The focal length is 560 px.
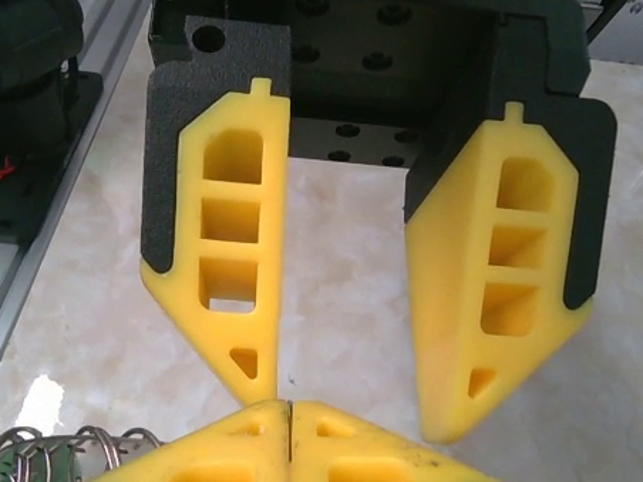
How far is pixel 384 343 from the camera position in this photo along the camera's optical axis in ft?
1.234

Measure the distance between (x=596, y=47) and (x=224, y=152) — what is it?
2.496ft

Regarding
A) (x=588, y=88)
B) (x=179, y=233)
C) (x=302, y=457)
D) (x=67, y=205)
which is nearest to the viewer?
(x=302, y=457)

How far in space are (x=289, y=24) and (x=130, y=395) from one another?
27.2 centimetres

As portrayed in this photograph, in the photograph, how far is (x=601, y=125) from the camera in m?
0.109

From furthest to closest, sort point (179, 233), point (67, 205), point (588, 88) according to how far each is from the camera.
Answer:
point (588, 88) → point (67, 205) → point (179, 233)

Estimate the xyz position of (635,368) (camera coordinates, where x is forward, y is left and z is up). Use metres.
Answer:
(0.394, -0.214, -0.087)

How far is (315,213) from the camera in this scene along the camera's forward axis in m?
0.441

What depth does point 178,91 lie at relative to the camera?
0.333 feet

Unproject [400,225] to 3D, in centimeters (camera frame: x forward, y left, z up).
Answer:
(44.8, -6.2, 1.3)

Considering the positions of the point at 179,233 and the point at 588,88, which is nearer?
the point at 179,233

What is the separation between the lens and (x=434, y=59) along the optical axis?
0.403 feet

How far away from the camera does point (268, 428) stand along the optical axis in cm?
8.1

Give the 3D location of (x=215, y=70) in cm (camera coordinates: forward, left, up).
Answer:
(10.3, 2.0, 3.2)

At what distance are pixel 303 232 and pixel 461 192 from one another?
1.030 feet

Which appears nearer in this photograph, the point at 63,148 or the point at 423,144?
the point at 423,144

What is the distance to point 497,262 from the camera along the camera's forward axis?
0.120 meters

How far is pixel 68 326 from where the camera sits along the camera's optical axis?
0.346 m

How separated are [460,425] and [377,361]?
0.262 metres

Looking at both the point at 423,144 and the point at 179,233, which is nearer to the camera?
the point at 179,233

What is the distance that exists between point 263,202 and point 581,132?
0.062 meters

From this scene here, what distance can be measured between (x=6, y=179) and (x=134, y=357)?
17.8 centimetres

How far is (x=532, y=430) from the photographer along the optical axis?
0.354 metres
